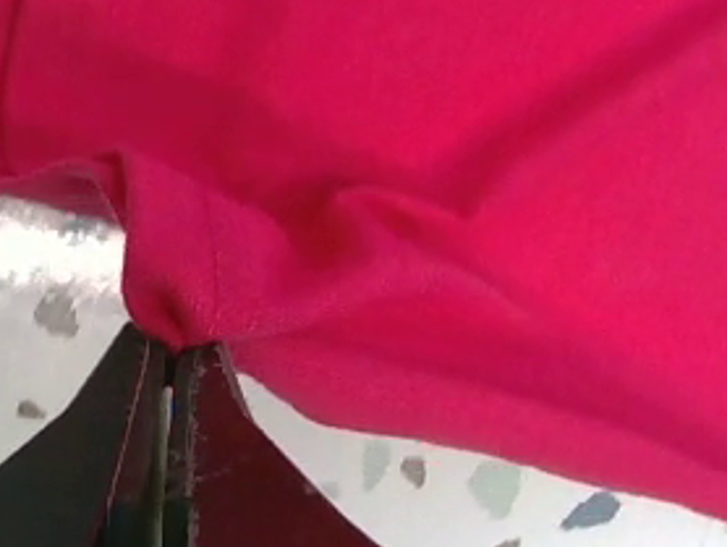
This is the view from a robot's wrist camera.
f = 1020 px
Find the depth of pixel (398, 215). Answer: 22.7 centimeters
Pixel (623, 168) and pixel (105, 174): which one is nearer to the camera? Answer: pixel (105, 174)
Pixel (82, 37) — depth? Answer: 18.2 centimeters
